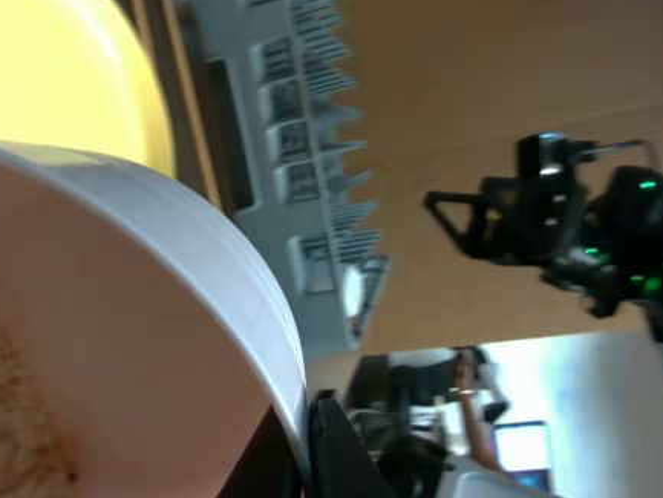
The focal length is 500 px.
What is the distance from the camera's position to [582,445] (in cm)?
330.4

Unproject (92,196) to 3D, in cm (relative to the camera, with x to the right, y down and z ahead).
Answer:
(-3.3, -0.7, 6.7)

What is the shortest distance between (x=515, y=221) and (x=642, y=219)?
0.145 meters

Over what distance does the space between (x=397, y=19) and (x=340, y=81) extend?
255mm

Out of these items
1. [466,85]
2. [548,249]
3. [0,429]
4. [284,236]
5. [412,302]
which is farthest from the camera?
[412,302]

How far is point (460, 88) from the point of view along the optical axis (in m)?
0.967

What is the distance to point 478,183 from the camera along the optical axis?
3.252 ft

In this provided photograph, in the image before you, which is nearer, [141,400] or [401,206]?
[141,400]

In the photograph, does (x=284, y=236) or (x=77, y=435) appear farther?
(x=284, y=236)

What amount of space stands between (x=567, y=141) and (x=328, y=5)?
0.468 m

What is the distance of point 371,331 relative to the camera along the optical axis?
1080 millimetres

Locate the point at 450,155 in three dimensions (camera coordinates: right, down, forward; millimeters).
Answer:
(232, -183, 990)

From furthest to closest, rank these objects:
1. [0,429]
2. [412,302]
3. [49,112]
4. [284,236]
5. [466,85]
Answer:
[412,302], [466,85], [284,236], [49,112], [0,429]

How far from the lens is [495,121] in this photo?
966mm

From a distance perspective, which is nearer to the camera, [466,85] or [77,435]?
[77,435]

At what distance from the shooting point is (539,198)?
421mm

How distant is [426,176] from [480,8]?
0.323m

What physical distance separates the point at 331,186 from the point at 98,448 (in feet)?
2.581

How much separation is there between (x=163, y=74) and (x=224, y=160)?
0.355 feet

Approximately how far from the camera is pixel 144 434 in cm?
13.7

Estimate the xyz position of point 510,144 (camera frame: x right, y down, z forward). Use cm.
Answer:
(33.9, -19.8, 96.8)

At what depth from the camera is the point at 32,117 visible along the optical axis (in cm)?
26.1

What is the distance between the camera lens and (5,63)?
0.810 feet
